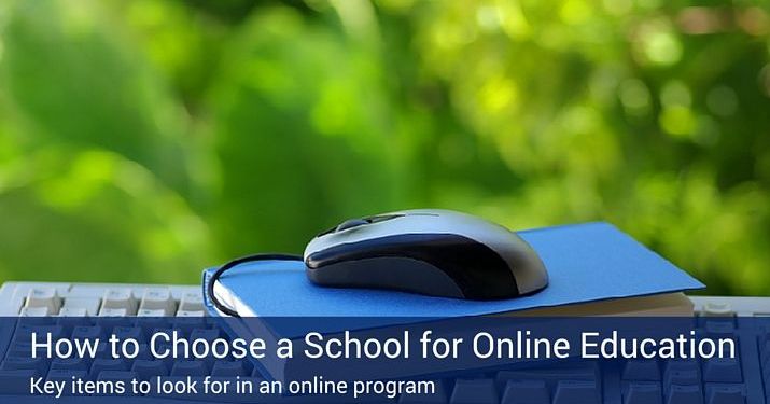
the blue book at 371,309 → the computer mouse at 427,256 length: 3.5 centimetres.
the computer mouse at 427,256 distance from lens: 78.8 centimetres.
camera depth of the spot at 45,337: 79.1 centimetres.
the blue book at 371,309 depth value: 77.2 centimetres.
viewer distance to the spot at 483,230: 80.1 centimetres.
